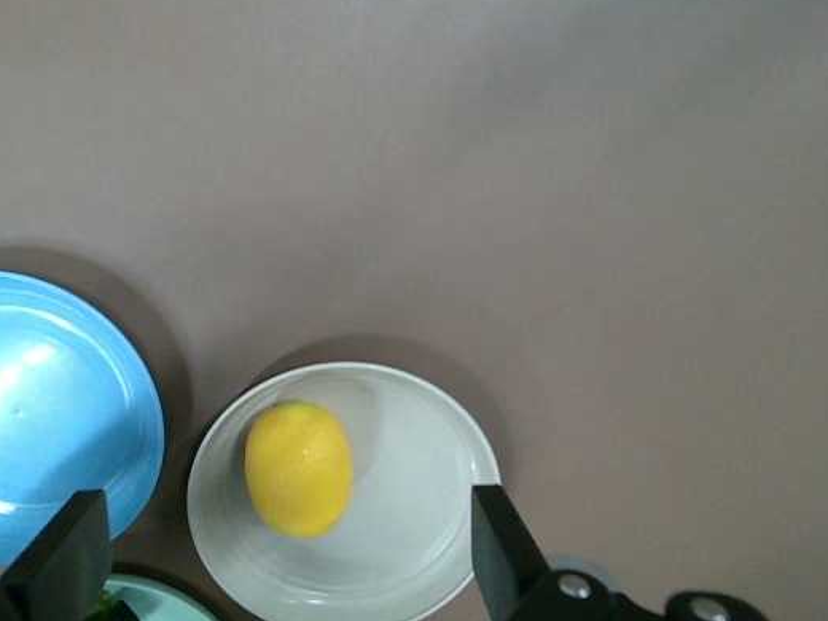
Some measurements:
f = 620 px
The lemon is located 18.3 centimetres from the end effector's fingertips.
